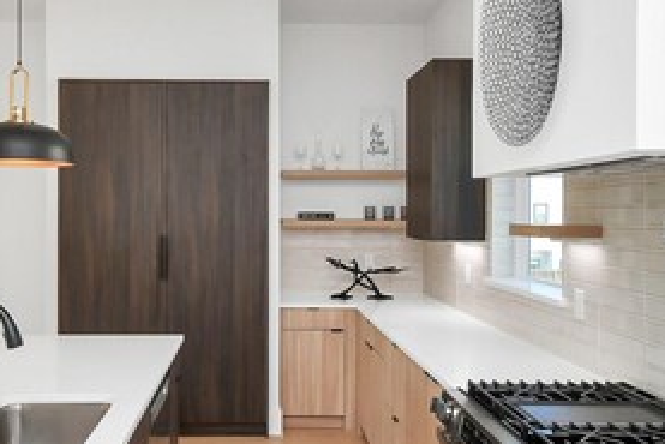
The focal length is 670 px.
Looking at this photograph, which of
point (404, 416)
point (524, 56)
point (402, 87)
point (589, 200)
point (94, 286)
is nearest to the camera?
point (524, 56)

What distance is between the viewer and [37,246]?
491 centimetres

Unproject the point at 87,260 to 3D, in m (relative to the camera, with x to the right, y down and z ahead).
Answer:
(-1.60, 0.25, 4.21)

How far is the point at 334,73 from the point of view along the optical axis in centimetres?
520

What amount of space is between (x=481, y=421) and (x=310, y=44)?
12.5ft

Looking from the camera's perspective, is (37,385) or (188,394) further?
(188,394)

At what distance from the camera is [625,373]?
7.73 feet

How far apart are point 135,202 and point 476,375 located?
2.60 m

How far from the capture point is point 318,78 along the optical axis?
518 centimetres

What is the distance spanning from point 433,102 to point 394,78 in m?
1.52

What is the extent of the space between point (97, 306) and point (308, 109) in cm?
215

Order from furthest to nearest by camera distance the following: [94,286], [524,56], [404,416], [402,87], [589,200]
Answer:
[402,87]
[94,286]
[404,416]
[589,200]
[524,56]

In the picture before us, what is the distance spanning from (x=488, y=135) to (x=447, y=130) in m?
1.54

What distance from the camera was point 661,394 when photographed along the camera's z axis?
216cm

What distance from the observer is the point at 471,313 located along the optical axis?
13.3 feet

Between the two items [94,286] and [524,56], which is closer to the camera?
[524,56]

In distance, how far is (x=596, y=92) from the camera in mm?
1579

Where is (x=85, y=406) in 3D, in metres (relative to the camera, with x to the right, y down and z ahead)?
(-0.77, 0.57, 2.01)

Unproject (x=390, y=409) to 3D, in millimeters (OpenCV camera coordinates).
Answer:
(268, 934, 3408)

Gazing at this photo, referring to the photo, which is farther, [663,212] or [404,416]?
[404,416]

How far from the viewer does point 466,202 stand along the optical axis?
3.80 meters

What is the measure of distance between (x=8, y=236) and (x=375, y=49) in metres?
3.15

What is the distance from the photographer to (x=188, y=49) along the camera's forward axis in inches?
172
